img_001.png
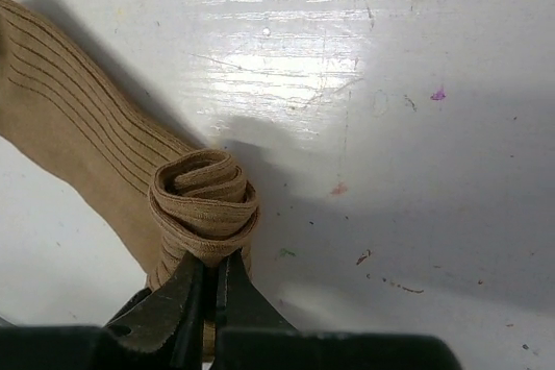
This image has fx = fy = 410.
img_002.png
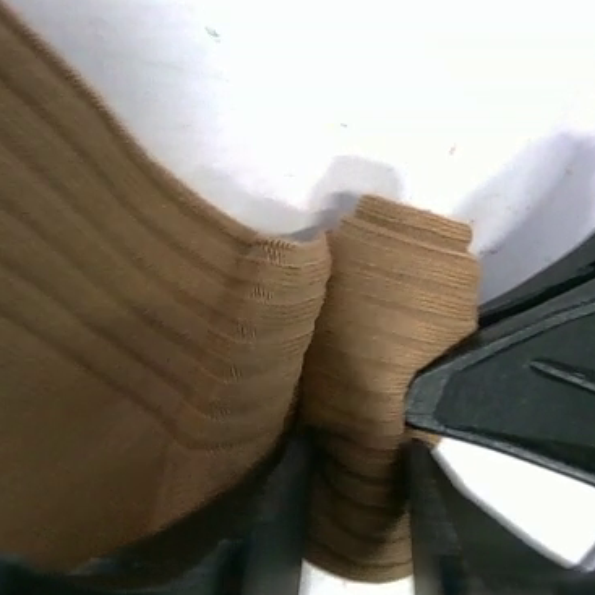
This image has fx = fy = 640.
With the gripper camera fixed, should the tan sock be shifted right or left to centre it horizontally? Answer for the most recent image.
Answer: Left
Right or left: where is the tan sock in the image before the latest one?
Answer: Left
